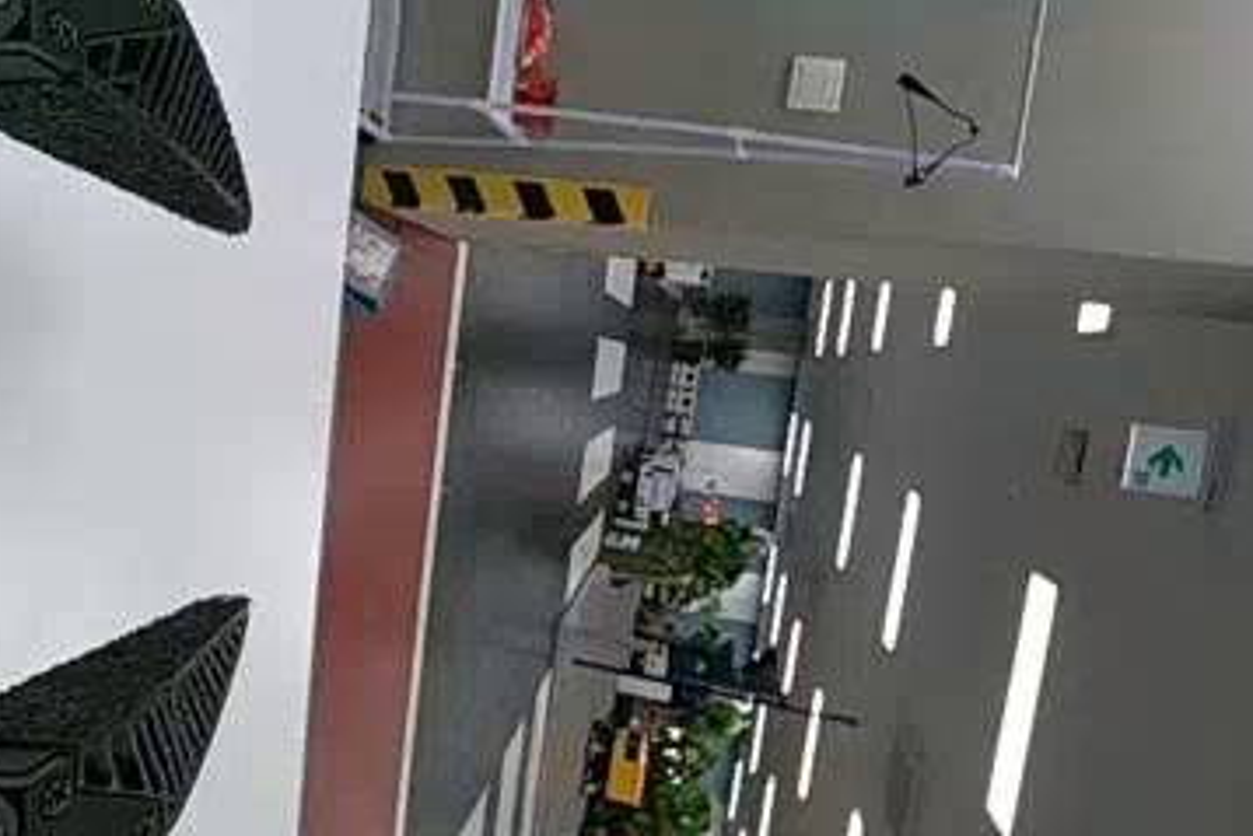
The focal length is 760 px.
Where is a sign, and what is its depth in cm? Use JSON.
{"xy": [1167, 459], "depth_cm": 247.4}
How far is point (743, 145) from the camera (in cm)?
179.8
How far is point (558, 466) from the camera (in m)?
5.574
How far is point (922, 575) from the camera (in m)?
5.426
